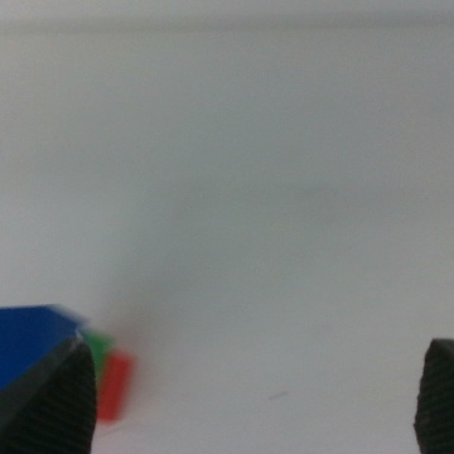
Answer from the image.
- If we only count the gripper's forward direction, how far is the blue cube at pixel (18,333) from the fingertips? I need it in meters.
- About 0.213 m.
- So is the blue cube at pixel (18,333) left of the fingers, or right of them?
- Left.
